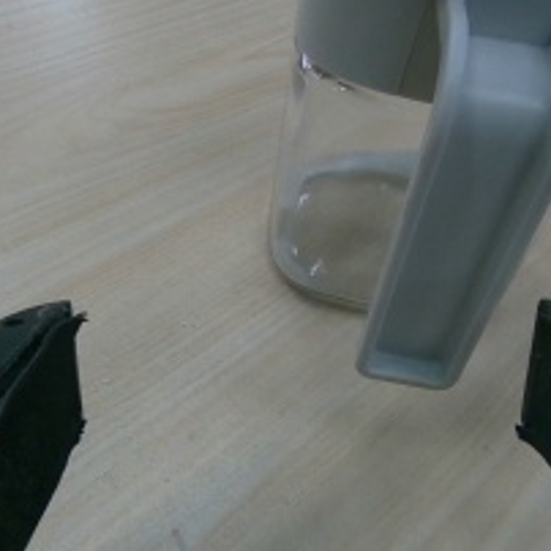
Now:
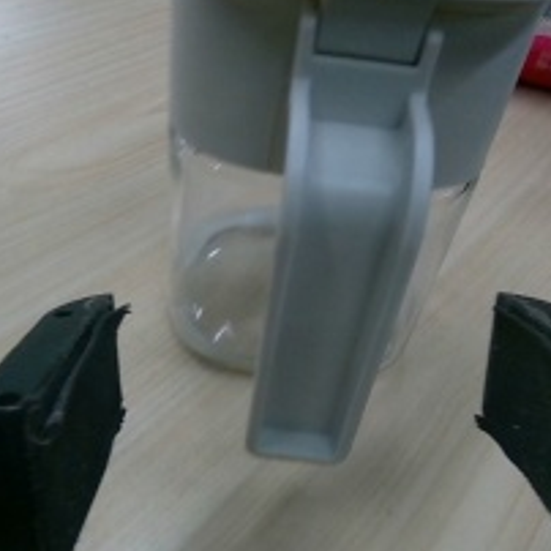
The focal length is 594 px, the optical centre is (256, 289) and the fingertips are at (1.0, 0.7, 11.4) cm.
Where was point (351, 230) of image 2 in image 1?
[498, 144]
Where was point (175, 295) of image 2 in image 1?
[277, 229]
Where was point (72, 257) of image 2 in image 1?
[172, 191]
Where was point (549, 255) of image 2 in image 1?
out of view
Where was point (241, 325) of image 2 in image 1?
[335, 264]
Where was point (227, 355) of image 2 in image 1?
[326, 289]
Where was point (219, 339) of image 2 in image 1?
[315, 275]
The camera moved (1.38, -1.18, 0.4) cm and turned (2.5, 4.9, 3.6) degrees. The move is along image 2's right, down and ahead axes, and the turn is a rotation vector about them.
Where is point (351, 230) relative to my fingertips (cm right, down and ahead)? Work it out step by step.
Same point in image 1: (498, 144)
Lens distortion: small
Corrected for the turn = (498, 144) rotated by (-2.5, -4.9, -3.6) degrees = (430, 162)
Shift in x = 430 - 351 = 79 px
Pixels from centre = 430 - 256 = 174 px
Depth = (focal length * move right - pixels from centre * move ahead) / shift = (594 * 1.38 - 174 * 0.4) / 79 = (819.72 - 69.6) / 79 = 750.12 / 79 = 9.5 cm
Right of the camera = (x - centre x) * depth / focal length = (351 - 256) * 9.5 / 594 = 1.5 cm
Down from the camera = (y - centre y) * depth / focal length = (230 - 289) * 9.5 / 594 = -0.9 cm
From the fingertips = (right, down, depth) - fingertips = (1.5, -0.9, 9.5) - (1.0, 0.7, 11.4) = (0.5, -1.6, -1.9) cm
Would closing now pinch that exact spot? no
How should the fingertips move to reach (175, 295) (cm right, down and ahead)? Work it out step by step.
Same point in image 1: (277, 229)
Lens distortion: small
Corrected for the turn = (277, 229) rotated by (-2.5, -4.9, -3.6) degrees = (223, 255)
Shift in x = 223 - 175 = 48 px
Pixels from centre = 223 - 256 = -33 px
Depth = (focal length * move right - pixels from centre * move ahead) / shift = (594 * 1.38 - (-33) * 0.4) / 48 = (819.72 - (-13.2)) / 48 = 832.92 / 48 = 17.4 cm
Right of the camera = (x - centre x) * depth / focal length = (175 - 256) * 17.4 / 594 = -2.4 cm
Down from the camera = (y - centre y) * depth / focal length = (295 - 289) * 17.4 / 594 = 0.2 cm
From the fingertips = (right, down, depth) - fingertips = (-2.4, 0.2, 17.4) - (1.0, 0.7, 11.4) = (-3.4, -0.5, 6.0) cm
Would closing now pinch that exact spot? no
